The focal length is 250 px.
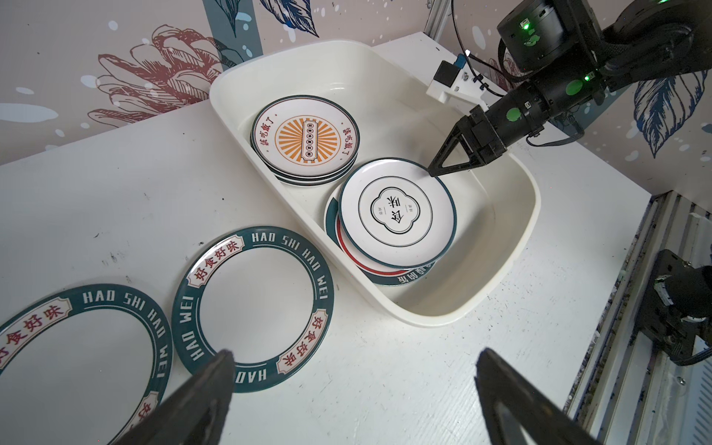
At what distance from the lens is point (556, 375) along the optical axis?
1.075 ft

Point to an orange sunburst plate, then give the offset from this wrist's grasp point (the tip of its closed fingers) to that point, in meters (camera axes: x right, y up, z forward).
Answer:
(304, 138), offset (-0.086, 0.179, 0.342)

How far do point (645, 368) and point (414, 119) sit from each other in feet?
1.642

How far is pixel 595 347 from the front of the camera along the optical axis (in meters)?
0.363

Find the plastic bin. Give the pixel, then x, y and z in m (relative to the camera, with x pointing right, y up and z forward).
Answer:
(424, 320), at (0.068, -0.094, 0.244)

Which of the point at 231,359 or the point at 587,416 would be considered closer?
the point at 231,359

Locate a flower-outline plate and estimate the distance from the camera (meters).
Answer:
(397,211), 0.395 meters

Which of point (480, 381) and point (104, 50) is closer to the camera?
point (480, 381)

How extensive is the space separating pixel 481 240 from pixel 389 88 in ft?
1.044

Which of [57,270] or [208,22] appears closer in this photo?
[57,270]

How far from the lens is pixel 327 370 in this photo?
11.40 inches

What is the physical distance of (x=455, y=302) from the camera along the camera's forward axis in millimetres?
283

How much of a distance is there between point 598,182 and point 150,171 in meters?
0.857

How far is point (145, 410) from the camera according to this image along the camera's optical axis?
0.782ft

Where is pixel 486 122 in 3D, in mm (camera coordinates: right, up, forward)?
(163, 109, 309)

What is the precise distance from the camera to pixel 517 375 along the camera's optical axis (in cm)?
7.8

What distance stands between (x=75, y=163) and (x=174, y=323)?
296 millimetres

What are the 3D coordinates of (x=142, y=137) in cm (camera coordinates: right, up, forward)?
(-34.7, 12.3, 41.0)

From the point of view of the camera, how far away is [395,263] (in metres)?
0.350

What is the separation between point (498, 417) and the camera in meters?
0.081
